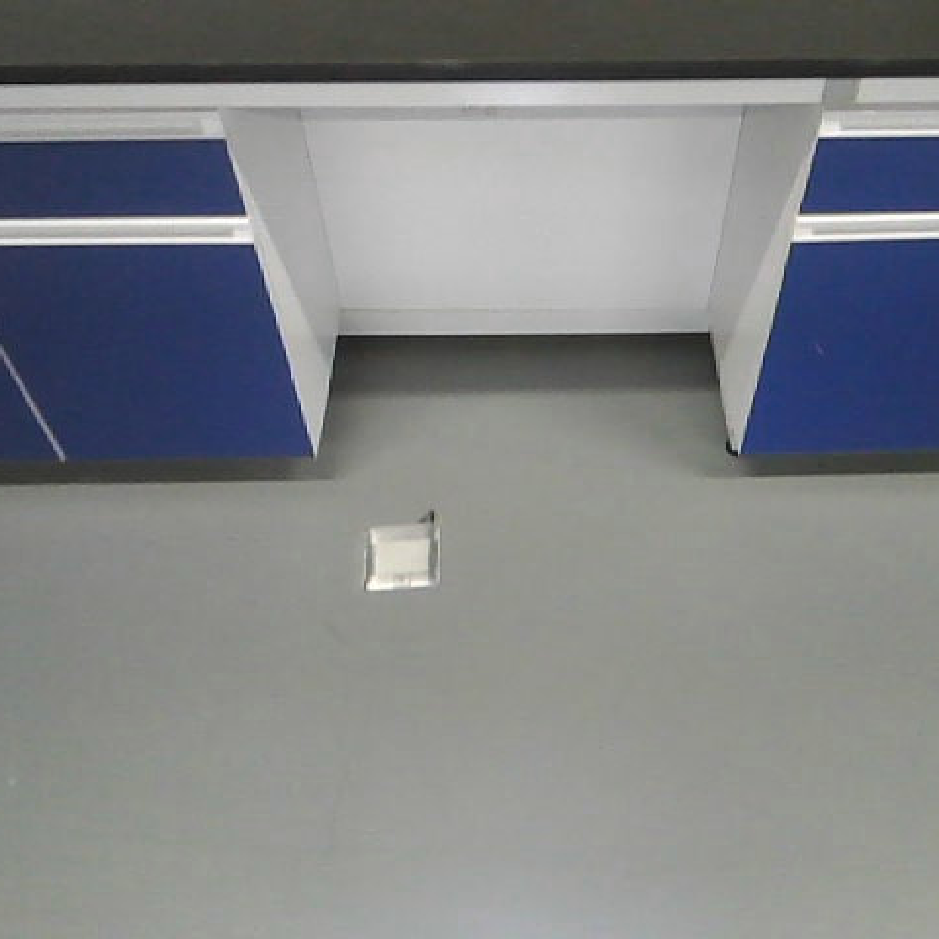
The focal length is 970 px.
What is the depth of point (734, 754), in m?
1.340
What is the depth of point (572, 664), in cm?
142.9
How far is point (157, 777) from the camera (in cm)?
133.2
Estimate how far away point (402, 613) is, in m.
1.486
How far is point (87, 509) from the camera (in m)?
1.634
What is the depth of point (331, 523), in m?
1.597
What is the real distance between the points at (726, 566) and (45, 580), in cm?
108.1
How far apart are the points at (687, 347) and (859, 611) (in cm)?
62.3
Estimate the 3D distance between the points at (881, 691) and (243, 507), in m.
1.053
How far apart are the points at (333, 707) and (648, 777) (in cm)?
45.8
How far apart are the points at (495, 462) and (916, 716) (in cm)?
77.9
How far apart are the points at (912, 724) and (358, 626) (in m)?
0.823
